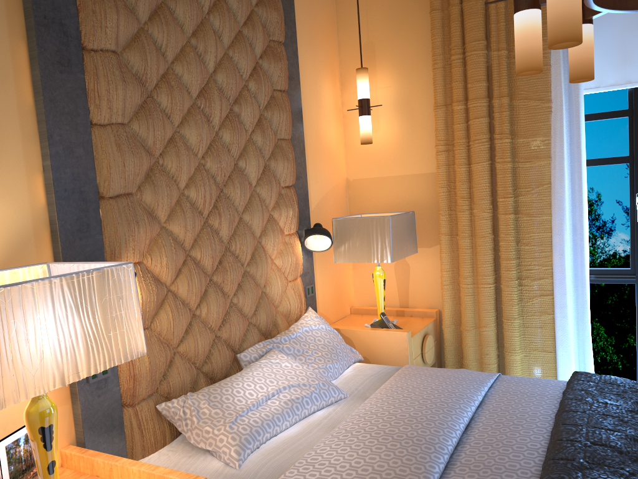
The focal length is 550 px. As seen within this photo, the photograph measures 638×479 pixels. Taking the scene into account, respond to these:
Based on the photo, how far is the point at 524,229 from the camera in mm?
3601

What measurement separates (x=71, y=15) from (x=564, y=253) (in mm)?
2995

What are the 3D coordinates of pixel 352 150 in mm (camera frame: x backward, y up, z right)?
(-4281, 778, 258)

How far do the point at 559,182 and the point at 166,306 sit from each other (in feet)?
8.16

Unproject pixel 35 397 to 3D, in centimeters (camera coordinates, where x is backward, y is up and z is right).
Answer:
(-162, -43, -83)

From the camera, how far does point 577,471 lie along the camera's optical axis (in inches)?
73.5

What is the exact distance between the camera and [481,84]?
11.7ft

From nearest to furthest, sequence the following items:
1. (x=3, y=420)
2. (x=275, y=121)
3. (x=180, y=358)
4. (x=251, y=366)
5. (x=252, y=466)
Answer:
(x=3, y=420)
(x=252, y=466)
(x=180, y=358)
(x=251, y=366)
(x=275, y=121)

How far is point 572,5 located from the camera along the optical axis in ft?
4.79

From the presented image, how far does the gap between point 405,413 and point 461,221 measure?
1692 millimetres

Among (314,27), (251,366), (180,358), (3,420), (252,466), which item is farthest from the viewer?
(314,27)

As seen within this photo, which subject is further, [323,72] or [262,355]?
[323,72]

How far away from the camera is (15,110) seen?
1985 mm

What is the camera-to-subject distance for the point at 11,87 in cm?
197

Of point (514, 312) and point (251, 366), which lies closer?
point (251, 366)

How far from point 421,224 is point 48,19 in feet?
9.10

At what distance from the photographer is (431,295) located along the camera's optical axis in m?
4.12

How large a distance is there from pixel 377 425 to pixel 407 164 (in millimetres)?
2261

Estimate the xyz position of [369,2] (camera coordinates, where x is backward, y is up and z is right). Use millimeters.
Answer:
(-4066, 1826, 374)

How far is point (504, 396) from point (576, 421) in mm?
494

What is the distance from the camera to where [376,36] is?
13.4 feet

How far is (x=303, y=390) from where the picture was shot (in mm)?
2654

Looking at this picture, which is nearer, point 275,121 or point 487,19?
point 275,121
